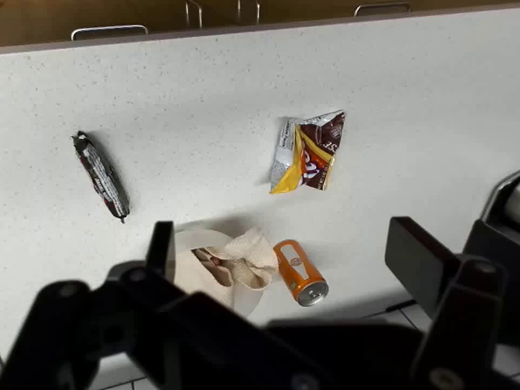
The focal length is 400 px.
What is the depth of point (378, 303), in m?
0.87
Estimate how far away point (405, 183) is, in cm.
69.0
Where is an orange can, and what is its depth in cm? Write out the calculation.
Position in the image: (305, 282)
Endpoints: (277, 243), (318, 301)
Size in pixels = √((318 − 277)² + (301 − 243)²) = 71 px
Real size ≈ 11.2 cm
Depth = focal length × real size ÷ size in pixels = 400 × 11.2 ÷ 71 = 63.1 cm
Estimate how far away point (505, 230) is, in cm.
78.6
